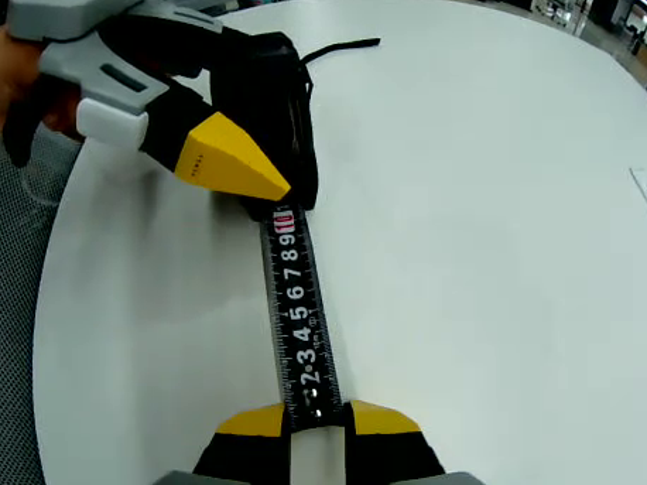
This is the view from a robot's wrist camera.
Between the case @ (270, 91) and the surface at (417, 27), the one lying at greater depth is the surface at (417, 27).
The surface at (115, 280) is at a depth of 6 inches.
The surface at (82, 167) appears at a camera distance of 8 inches.
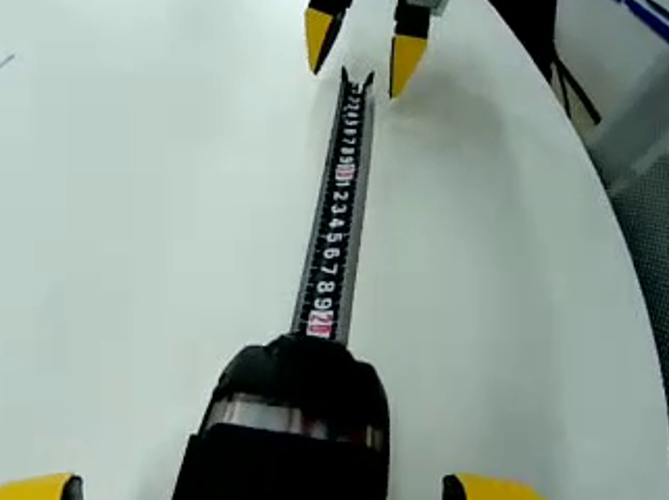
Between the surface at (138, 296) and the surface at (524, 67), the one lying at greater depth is the surface at (524, 67).
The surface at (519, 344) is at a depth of 8 inches.
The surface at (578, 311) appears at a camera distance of 9 inches.
